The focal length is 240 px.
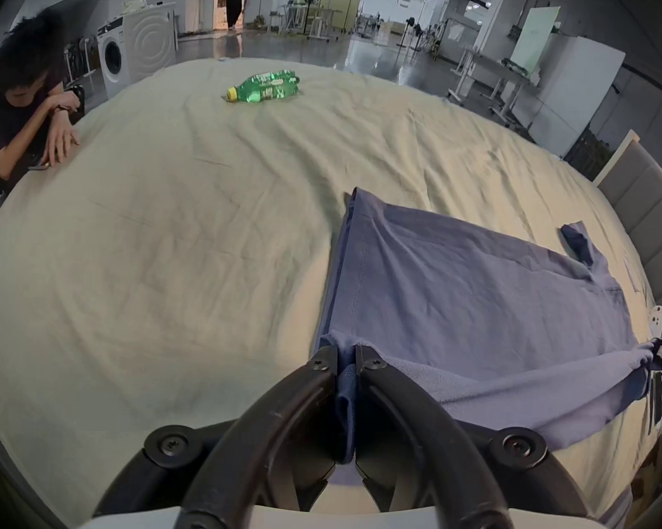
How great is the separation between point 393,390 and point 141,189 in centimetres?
34.1

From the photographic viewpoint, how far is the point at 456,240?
25.8 cm

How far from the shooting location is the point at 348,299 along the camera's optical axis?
20.4 centimetres

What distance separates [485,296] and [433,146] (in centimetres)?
30.4

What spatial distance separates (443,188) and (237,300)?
1.000 feet

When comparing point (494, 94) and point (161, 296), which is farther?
point (494, 94)

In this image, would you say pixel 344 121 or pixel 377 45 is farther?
pixel 377 45

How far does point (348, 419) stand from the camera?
8.7 cm

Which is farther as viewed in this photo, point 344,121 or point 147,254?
point 344,121

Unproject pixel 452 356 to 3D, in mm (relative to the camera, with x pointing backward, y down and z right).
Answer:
(-187, 85, 107)

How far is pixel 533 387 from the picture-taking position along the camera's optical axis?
169 millimetres

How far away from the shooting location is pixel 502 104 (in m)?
2.789

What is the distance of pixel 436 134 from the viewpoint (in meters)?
0.421

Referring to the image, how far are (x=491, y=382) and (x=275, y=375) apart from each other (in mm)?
190

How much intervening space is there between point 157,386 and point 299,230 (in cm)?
19.4

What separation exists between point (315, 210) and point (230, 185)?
10.7 centimetres

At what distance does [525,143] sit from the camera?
23.02 inches

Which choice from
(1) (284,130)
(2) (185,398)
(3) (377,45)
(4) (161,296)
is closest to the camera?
(2) (185,398)

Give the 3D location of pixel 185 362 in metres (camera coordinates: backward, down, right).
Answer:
(-0.158, 0.079, -0.114)

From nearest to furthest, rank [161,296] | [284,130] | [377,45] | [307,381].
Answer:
[307,381] < [161,296] < [284,130] < [377,45]

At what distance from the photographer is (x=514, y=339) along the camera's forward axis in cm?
20.0

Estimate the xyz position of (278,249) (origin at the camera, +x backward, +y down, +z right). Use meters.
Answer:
(-0.221, -0.014, -0.049)

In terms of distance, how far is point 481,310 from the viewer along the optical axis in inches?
8.42
